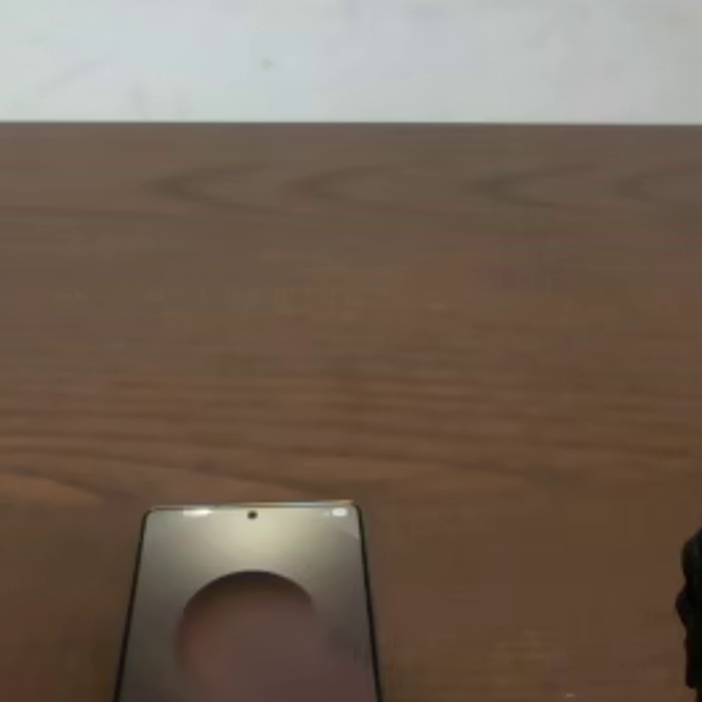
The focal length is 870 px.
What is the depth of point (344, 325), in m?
0.413
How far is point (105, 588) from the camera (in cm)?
28.3
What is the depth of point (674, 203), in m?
0.538
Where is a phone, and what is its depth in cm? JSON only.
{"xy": [248, 642], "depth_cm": 26.2}
